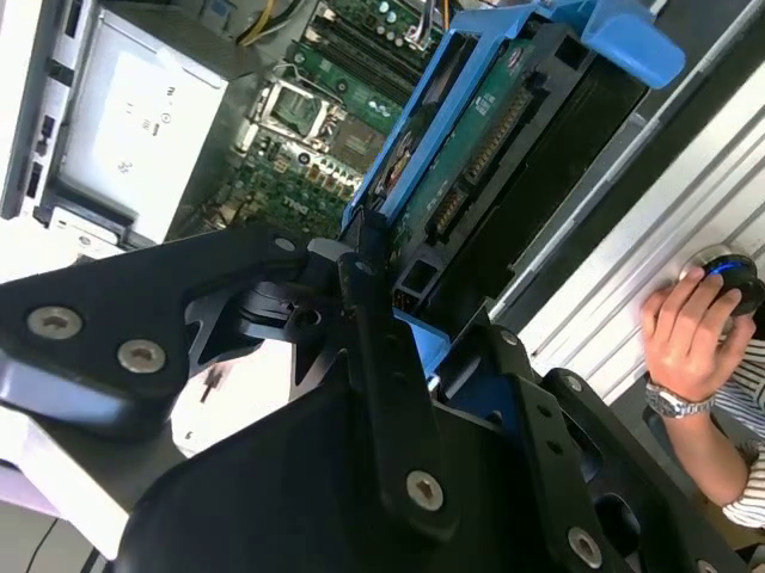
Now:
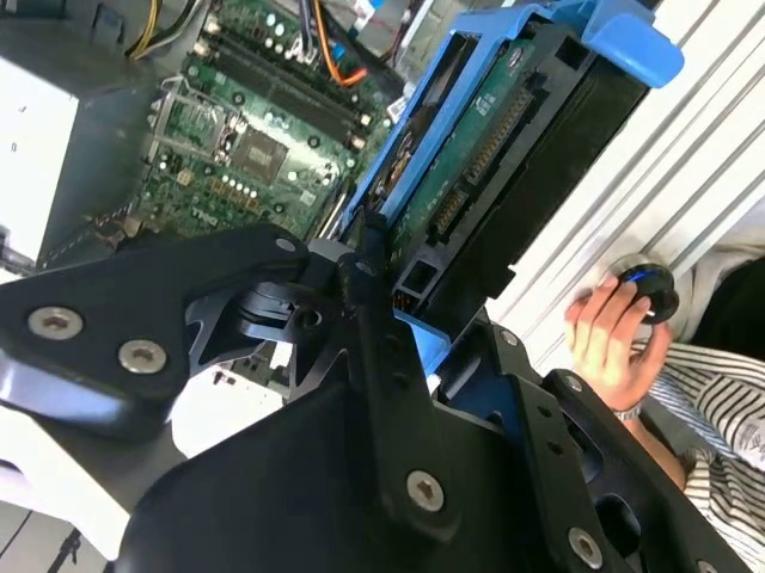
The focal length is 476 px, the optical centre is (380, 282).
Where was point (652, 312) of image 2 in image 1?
[739, 303]
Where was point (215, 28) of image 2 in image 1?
[332, 14]
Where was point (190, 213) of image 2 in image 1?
[281, 201]
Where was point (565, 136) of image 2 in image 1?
moved
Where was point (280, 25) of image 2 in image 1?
[392, 13]
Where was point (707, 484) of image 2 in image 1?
out of view
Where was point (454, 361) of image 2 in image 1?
moved
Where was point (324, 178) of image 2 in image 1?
hidden
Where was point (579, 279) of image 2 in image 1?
[658, 270]
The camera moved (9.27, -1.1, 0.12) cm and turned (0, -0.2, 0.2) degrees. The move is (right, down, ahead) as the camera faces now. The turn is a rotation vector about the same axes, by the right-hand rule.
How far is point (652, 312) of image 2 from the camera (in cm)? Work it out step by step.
Match in image 1: (739, 303)
Lens distortion: small
Without the rotation = (739, 303) rotated by (0, 0.2, -0.2) degrees = (742, 302)
Parallax in x = 742 - 652 = 90 px
Pixels from centre = 742 - 380 = 362 px
Depth = (focal length * move right - pixels from centre * move ahead) / parallax = (476 * 9.27 - 362 * 0.12) / 90 = (4412.52 - 43.44) / 90 = 4369.08 / 90 = 48.5 cm
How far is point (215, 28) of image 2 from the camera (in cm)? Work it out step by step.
Match in image 1: (332, 14)
Lens distortion: small
Without the rotation = (332, 14) rotated by (0, 0.2, -0.2) degrees = (333, 14)
Parallax in x = 333 - 215 = 118 px
Pixels from centre = 333 - 380 = -47 px
Depth = (focal length * move right - pixels from centre * move ahead) / parallax = (476 * 9.27 - (-47) * 0.12) / 118 = (4412.52 - (-5.64)) / 118 = 4418.16 / 118 = 37.4 cm
